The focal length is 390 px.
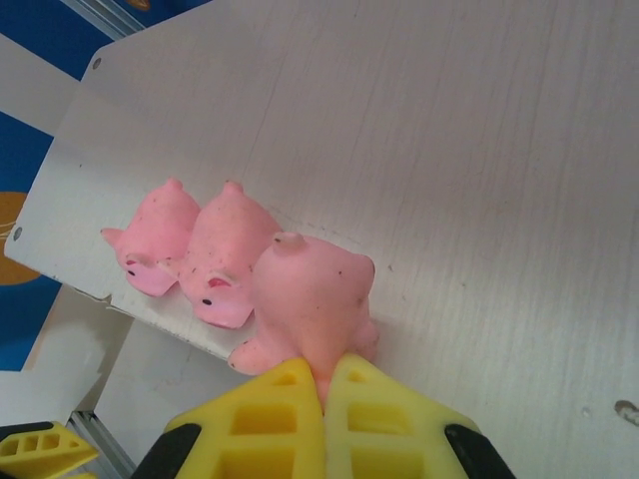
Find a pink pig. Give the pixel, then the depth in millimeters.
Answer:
[310, 294], 84 millimeters

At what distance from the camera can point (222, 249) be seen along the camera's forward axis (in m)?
0.126

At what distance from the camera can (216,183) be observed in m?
0.182

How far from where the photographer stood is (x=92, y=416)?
782mm

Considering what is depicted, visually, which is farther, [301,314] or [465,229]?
[465,229]

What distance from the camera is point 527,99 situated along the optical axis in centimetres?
11.0

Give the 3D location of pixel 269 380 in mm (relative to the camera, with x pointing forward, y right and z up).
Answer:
(79, -10, -28)

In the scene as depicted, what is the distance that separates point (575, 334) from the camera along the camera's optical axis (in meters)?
0.086

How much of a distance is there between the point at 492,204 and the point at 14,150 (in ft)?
2.517

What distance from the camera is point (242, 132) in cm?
18.4

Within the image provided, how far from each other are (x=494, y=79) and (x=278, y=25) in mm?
124

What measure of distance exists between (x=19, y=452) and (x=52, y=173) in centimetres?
20.6

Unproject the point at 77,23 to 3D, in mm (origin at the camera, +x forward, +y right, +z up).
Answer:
(657, -407, 366)

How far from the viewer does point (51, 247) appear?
0.265 m

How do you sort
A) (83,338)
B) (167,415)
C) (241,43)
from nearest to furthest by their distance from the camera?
(241,43) < (167,415) < (83,338)

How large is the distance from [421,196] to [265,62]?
119 mm

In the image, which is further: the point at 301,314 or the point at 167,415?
the point at 167,415

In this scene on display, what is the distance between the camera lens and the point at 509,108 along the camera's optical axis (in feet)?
0.368
